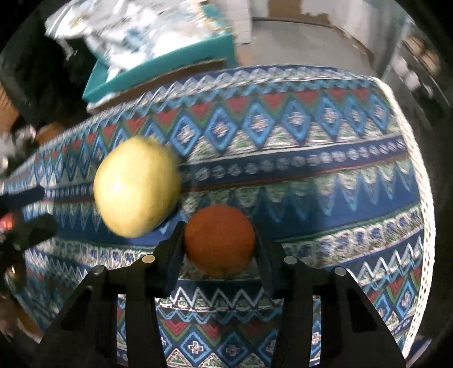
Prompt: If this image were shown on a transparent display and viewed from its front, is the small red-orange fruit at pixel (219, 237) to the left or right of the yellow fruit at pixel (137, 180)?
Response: Right.

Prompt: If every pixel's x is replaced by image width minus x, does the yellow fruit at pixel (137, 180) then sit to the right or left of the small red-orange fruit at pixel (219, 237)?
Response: Right.

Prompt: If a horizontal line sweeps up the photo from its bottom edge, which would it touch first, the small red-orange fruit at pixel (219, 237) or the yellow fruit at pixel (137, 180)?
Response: The small red-orange fruit.

